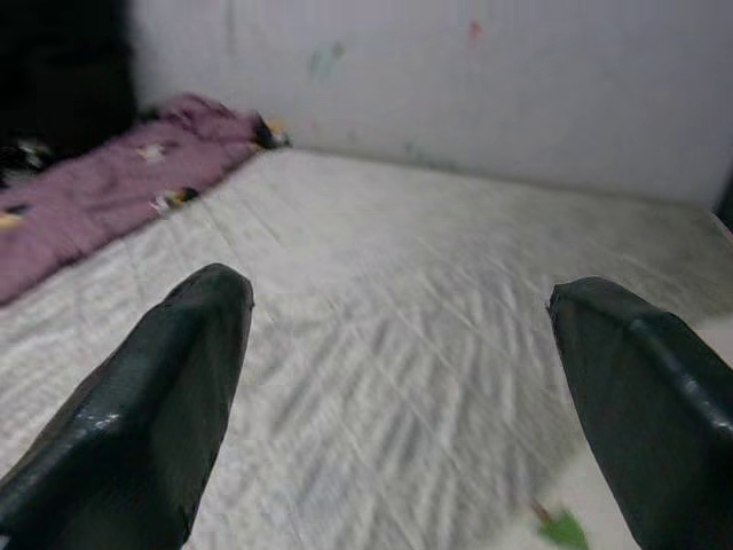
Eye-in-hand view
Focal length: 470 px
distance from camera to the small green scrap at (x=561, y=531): 0.356 metres
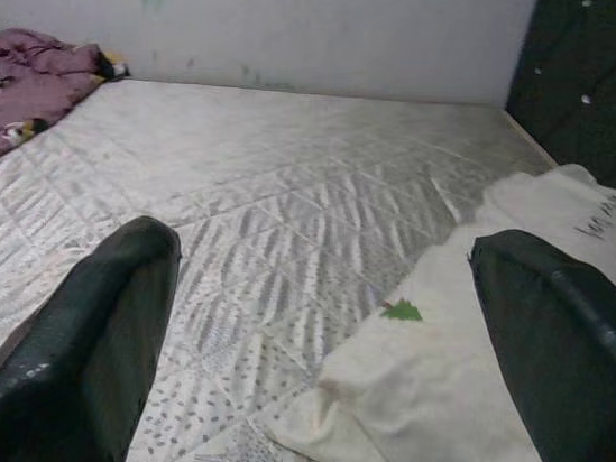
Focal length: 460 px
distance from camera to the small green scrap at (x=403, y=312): 0.490 metres
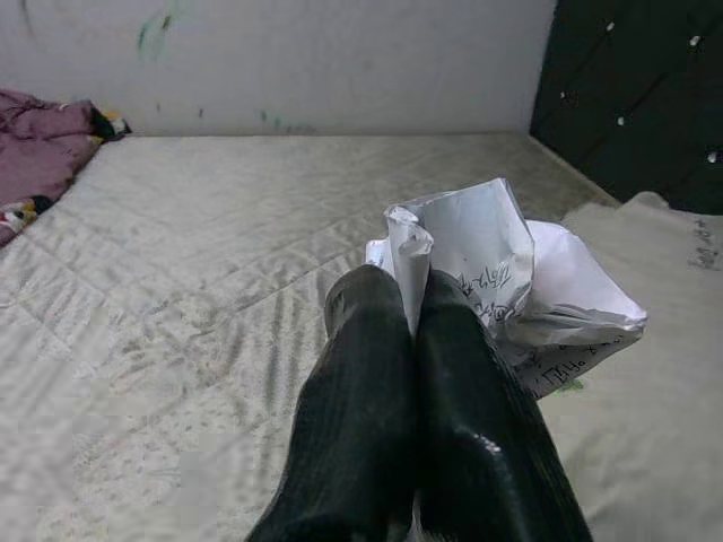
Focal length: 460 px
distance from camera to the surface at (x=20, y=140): 1.157 metres
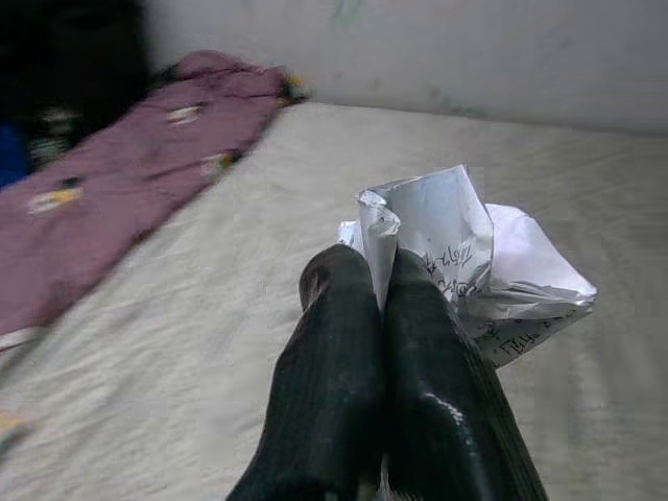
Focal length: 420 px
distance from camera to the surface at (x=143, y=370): 0.539 metres
